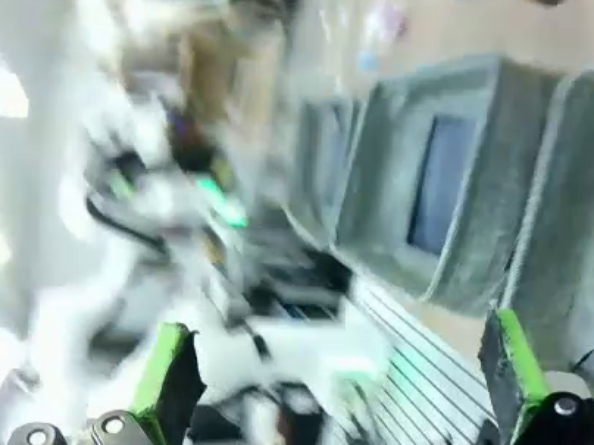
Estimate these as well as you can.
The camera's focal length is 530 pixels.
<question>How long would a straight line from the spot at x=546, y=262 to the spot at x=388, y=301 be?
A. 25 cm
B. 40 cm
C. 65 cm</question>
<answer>C. 65 cm</answer>
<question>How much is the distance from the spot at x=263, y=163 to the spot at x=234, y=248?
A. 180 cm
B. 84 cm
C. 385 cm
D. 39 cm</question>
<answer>D. 39 cm</answer>
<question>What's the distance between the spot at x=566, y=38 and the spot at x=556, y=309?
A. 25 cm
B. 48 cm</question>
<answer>A. 25 cm</answer>
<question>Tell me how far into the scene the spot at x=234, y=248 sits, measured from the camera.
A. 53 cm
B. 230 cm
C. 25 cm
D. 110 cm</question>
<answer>B. 230 cm</answer>
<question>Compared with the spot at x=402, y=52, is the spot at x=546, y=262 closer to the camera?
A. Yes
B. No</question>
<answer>A. Yes</answer>
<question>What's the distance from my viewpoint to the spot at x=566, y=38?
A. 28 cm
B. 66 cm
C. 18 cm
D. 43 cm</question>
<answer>D. 43 cm</answer>
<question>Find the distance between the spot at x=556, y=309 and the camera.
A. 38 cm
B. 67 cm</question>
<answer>A. 38 cm</answer>
